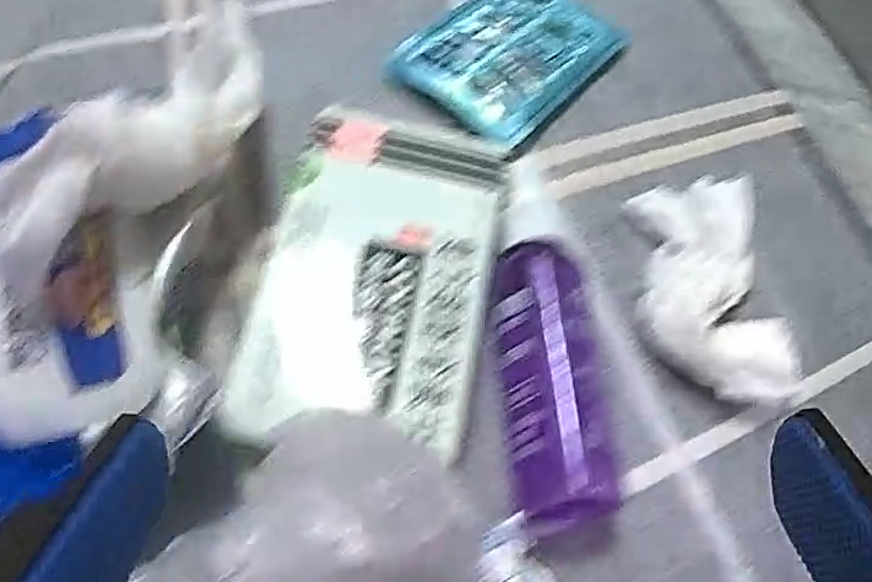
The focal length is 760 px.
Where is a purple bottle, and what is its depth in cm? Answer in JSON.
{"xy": [554, 395], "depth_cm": 21.6}
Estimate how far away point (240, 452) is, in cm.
21.4
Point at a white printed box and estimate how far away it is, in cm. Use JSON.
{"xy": [380, 324], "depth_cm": 22.8}
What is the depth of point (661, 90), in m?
0.330
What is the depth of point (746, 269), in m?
0.276
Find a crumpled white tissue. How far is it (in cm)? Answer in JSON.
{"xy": [714, 297], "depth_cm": 25.9}
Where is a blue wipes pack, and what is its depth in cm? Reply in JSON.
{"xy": [6, 310], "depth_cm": 19.6}
